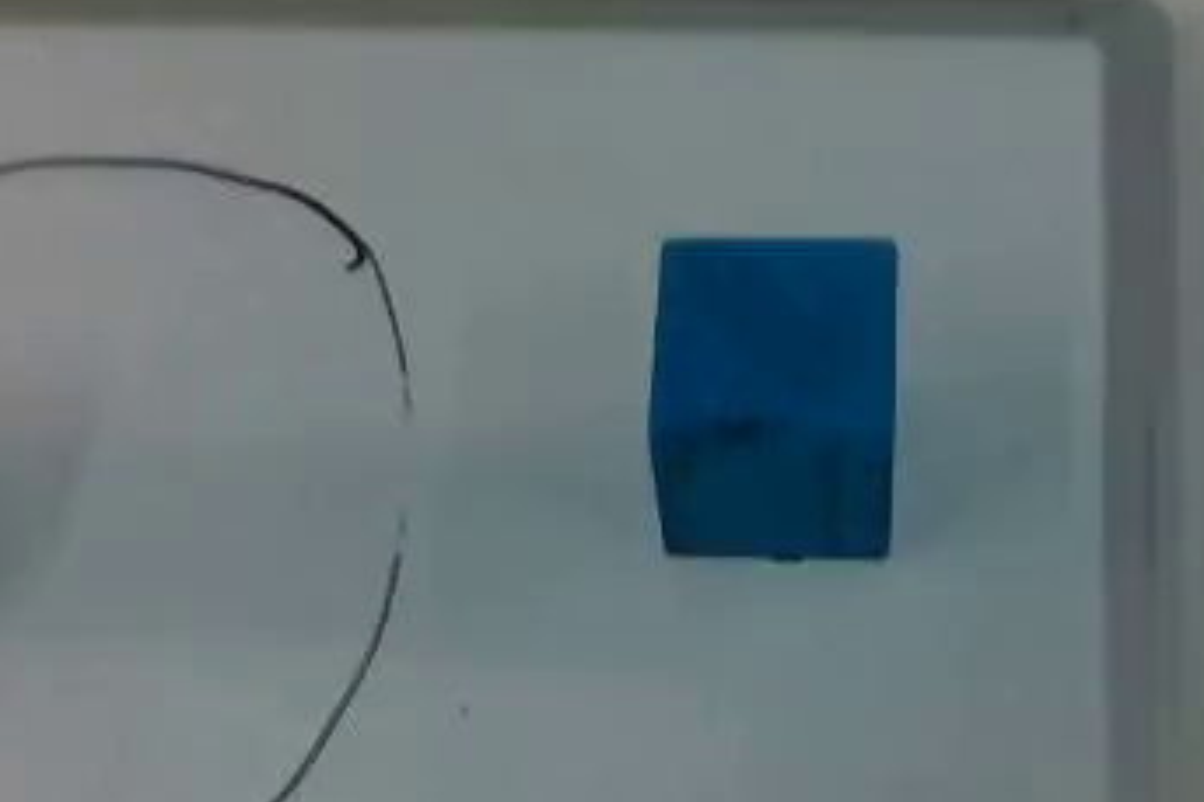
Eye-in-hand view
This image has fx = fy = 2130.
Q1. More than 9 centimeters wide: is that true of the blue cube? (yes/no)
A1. No

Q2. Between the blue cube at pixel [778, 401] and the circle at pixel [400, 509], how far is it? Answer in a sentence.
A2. The estimated distance from the blue cube to the circle is 10.1 centimeters.

